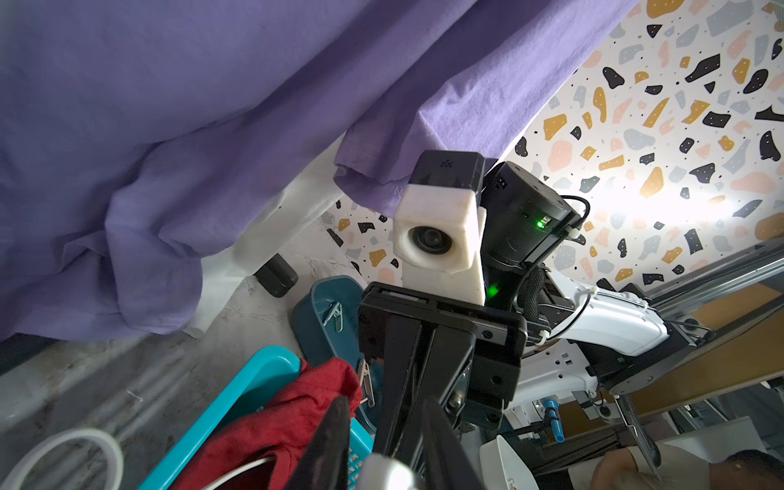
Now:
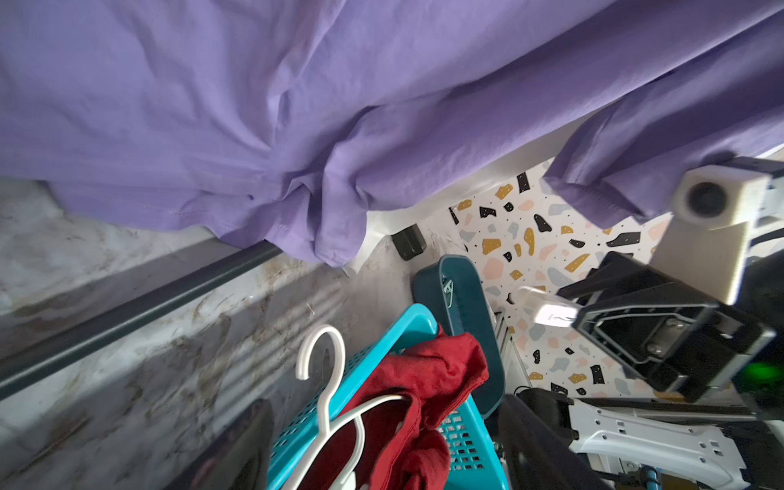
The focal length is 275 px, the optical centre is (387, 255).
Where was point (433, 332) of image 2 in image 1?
[295, 370]
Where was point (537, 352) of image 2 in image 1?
hidden
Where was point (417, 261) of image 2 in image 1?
[293, 295]
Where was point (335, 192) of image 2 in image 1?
[129, 248]
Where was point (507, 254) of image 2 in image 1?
[394, 261]
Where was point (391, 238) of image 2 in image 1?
[255, 278]
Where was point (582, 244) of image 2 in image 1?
hidden
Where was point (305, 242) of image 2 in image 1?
[102, 317]
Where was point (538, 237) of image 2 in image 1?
hidden
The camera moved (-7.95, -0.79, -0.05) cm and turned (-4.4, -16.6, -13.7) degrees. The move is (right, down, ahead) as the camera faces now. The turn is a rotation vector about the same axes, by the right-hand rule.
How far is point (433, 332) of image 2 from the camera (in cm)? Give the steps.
In image 1: (295, 370)
Lens distortion: small
Corrected for the turn = (295, 370) rotated by (4.4, 16.6, 13.7) degrees = (359, 326)
Disparity in x = 359 - 433 = -74 px
Pixels from centre = 359 - 387 = -28 px
Depth = (focal length * move right - pixels from centre * move ahead) / disparity = (275 * (-7.95) - (-28) * (-0.05)) / (-74) = (-2186.25 - 1.4) / (-74) = -2187.65 / (-74) = 29.6 cm
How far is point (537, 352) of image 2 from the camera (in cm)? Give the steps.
In image 1: hidden, so can't triangulate
Depth by eye ~ 76.4 cm
